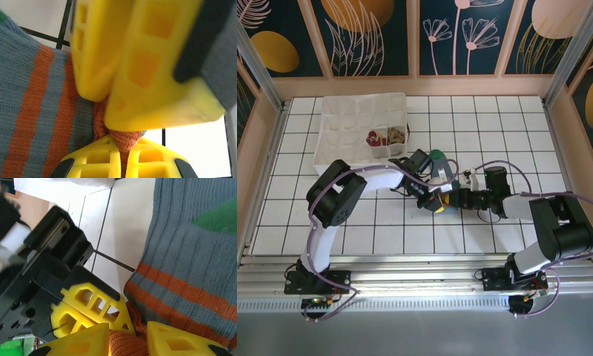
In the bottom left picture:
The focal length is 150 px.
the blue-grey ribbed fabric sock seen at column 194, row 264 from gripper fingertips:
59 millimeters
